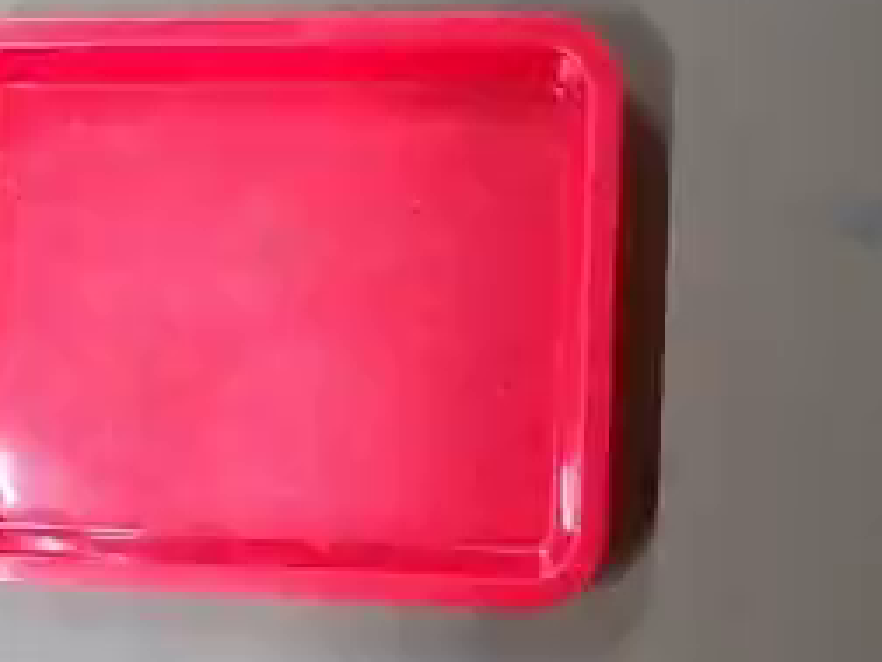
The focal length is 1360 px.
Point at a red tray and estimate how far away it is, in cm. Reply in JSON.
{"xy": [267, 278], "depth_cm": 64.6}
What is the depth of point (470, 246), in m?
0.633
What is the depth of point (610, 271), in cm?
59.8
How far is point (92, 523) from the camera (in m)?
0.663
